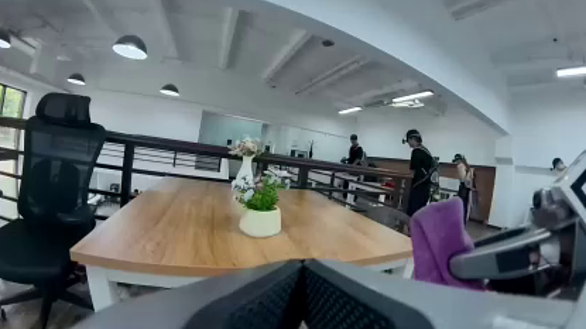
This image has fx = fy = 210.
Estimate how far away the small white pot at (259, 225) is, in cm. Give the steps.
Real size ≈ 12.0 cm
Opposite edges: (239, 222), (280, 222)
Size in pixels = 280 − 239 = 41 px
Distance = focal length × real size / size in pixels = 210 × 12.0 / 41 = 61.5 cm
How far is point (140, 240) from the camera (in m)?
0.413
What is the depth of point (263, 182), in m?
0.610
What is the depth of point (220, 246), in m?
0.487
